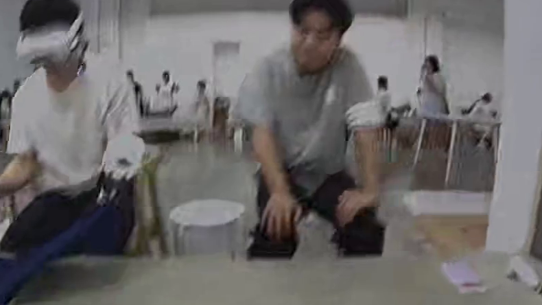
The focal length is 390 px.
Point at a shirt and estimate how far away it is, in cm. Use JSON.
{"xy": [304, 109], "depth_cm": 134.6}
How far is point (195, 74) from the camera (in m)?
7.70
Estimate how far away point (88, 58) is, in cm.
115.2
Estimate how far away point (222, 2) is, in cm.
733.8
